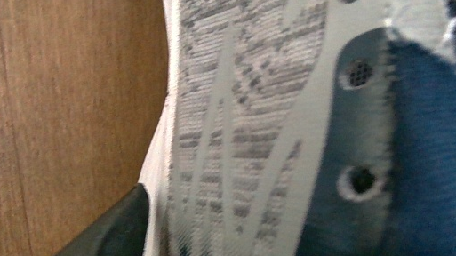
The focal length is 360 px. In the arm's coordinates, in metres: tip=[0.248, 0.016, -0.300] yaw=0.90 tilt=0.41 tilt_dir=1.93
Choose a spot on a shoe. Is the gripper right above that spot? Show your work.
Shoe: at (340, 33)
Where the gripper would land: (260, 196)
Error right in the picture ≈ -0.003 m
Error up in the picture ≈ 0.042 m
Picture right, in the arm's axes = (cos(yaw), sin(yaw)) = (cos(0.90), sin(0.90)) = (0.622, 0.783)
Picture up, in the arm's axes = (-sin(yaw), cos(yaw)) = (-0.783, 0.622)
Move = error right * picture right + error up * picture up = -0.003 * (0.622, 0.783) + 0.042 * (-0.783, 0.622) = (-0.035, 0.024) m
Target = tip + move = (0.248, 0.016) + (-0.035, 0.024) = (0.213, 0.040) m
Length of the move = sqrt((-0.035)^2 + 0.024^2) = 0.042 m
Lined up (within 0.02 m)? 0.042 >= 0.02, so no
